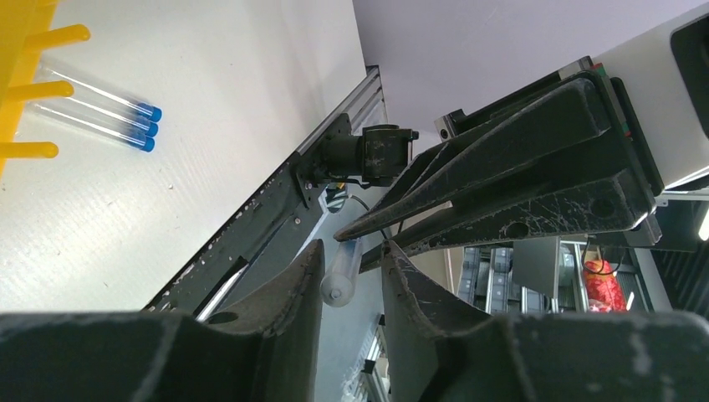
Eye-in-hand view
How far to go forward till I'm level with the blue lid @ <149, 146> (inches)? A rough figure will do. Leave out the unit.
6
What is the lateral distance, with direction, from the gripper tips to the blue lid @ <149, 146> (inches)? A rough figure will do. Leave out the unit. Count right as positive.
-7
